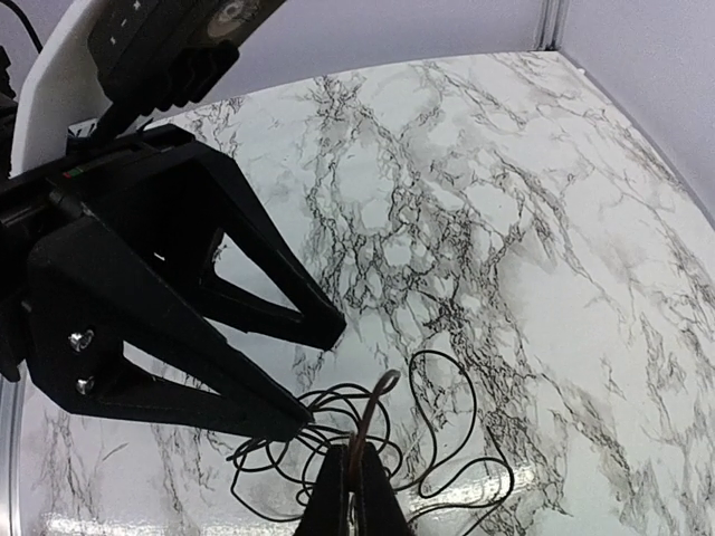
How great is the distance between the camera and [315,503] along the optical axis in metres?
0.07

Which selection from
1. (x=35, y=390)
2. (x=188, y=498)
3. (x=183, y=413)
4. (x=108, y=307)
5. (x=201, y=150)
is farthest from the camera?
(x=35, y=390)

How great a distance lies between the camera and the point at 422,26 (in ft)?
1.56

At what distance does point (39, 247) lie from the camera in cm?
6.4

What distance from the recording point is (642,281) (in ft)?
0.84

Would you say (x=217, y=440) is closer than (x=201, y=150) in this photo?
No

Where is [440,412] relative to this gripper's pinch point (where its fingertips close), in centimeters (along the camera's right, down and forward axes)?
(5.8, 4.2, 13.6)

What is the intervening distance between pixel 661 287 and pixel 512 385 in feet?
0.56

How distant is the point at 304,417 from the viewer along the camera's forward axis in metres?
0.10

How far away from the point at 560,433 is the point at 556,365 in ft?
0.16

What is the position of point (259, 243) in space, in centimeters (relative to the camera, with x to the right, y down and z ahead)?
(-3.0, -0.7, 12.7)

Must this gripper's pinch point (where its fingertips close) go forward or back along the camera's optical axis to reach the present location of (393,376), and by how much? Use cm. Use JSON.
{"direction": "forward", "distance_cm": 14.3}

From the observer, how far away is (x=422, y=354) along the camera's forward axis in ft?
0.83

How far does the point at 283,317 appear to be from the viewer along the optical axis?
13.9 cm

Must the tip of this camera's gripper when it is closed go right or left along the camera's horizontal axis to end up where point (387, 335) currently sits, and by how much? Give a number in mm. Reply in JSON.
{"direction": "right", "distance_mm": 26}

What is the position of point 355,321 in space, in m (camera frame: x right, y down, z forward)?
(0.005, 0.040, 0.271)

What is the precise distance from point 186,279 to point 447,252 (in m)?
0.21

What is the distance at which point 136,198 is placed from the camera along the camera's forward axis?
0.10 metres

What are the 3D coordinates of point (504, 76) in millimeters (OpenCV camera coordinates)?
(198, -240, 423)

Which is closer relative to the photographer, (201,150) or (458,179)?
(201,150)

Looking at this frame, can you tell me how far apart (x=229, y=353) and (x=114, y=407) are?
46mm

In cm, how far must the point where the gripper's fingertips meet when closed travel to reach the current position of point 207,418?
4.2

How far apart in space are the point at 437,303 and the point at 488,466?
0.12 meters

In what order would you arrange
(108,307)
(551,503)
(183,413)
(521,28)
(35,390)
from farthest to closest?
(521,28)
(35,390)
(551,503)
(183,413)
(108,307)

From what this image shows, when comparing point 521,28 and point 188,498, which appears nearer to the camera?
point 188,498

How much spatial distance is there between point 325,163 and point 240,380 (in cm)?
30.1

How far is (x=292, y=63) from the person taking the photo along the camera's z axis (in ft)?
1.59
